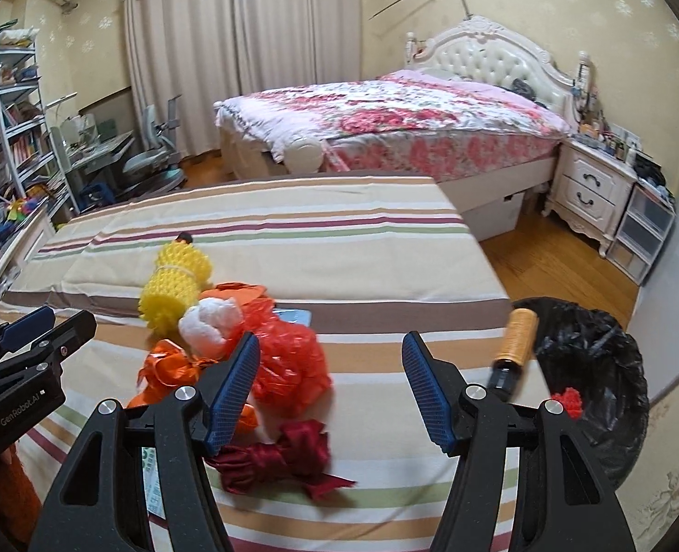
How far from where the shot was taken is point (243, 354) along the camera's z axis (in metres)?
0.10

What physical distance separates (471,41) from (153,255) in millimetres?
2641

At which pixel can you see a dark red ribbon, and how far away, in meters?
(281, 460), 0.118 meters

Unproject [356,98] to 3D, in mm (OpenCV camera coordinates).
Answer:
(74, -741, 1022)

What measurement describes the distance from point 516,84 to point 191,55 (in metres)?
2.76

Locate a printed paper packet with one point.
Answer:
[154, 480]

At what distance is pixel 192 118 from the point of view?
2158mm

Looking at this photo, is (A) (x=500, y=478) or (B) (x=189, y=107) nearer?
(A) (x=500, y=478)

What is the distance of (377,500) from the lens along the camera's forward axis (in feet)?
0.37

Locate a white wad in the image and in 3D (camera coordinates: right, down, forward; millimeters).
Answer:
(211, 322), at (-81, 30, 168)

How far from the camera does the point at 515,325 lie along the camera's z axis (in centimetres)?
16.6

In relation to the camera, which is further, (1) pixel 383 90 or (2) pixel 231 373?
(1) pixel 383 90

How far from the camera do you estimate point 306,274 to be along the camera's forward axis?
0.25m

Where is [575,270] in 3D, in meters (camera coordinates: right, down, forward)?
(1.230, -0.013, 1.099)

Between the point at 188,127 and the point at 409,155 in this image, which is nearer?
the point at 409,155

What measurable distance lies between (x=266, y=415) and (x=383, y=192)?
0.30m

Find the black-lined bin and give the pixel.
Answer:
(607,374)

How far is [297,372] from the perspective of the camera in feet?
0.46

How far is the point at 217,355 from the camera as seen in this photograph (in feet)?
0.55

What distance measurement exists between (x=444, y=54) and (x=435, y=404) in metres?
2.83

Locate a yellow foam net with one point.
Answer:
(175, 287)

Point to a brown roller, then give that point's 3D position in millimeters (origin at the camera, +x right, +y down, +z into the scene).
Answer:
(518, 351), at (112, 49, 149)

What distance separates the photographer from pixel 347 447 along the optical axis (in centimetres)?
13.8
